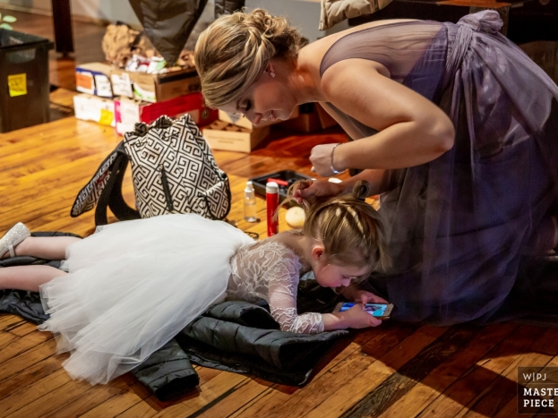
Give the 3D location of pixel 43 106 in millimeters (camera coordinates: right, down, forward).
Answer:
(-1216, -527, 3667)

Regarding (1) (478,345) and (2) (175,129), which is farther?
(2) (175,129)

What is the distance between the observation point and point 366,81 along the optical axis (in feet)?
5.20

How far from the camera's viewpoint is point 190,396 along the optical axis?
1699 millimetres

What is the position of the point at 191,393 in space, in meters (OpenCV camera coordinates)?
(-0.21, 0.44, 1.71)

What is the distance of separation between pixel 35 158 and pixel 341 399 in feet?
6.86

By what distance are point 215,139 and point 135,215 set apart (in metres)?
0.87

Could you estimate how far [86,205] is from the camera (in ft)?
8.33

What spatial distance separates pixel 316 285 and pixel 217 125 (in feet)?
5.12

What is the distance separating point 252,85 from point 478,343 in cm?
90

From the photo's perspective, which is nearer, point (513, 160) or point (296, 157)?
point (513, 160)

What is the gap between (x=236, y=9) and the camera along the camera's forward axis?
330cm

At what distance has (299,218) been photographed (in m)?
2.52

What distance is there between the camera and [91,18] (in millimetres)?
5526

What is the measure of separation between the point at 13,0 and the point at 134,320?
5.27 m

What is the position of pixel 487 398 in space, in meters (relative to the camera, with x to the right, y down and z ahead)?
(0.49, 0.45, 1.68)

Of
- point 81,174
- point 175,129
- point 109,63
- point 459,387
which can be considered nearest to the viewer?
point 459,387

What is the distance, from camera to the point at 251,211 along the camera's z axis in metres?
2.65

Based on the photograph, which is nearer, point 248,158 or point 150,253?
point 150,253

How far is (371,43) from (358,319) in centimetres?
72

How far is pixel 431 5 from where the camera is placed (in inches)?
107

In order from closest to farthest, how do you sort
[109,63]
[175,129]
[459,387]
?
[459,387]
[175,129]
[109,63]

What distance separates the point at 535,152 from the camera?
72.6 inches
